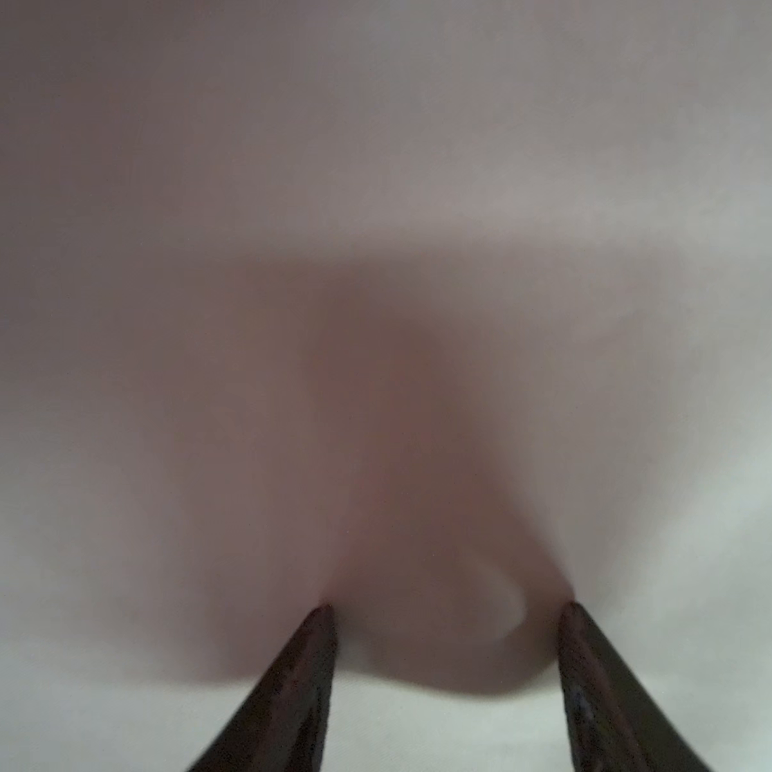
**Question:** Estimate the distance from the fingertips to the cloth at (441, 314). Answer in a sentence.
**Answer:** The cloth at (441, 314) is located 2.5 inches from the end effector's fingertips.

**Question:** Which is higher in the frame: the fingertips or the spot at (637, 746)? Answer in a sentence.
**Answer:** The fingertips are higher in the frame.

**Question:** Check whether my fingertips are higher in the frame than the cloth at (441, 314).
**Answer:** No.

